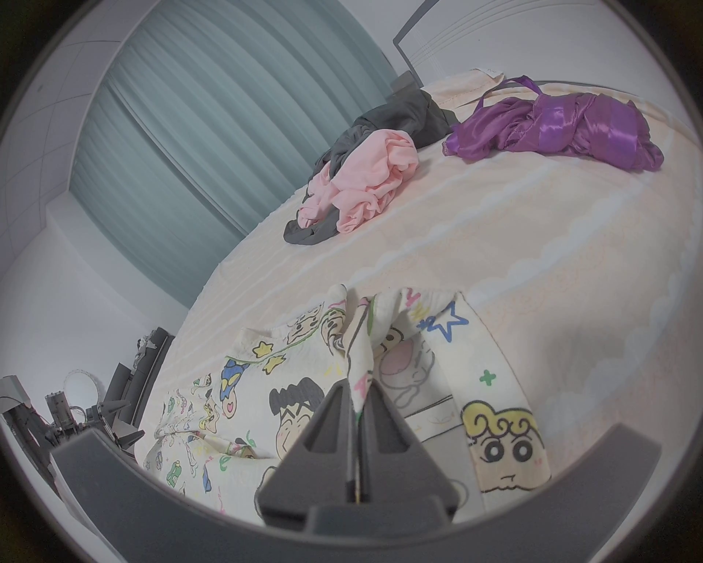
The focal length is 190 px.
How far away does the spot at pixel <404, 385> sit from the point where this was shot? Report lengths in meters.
0.099 m

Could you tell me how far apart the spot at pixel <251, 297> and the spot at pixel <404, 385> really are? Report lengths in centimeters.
33.3 cm

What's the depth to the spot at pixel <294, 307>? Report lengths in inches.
8.7 in

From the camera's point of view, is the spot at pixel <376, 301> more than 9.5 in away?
No

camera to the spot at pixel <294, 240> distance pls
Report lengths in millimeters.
377 mm

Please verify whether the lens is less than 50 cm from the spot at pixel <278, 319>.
Yes

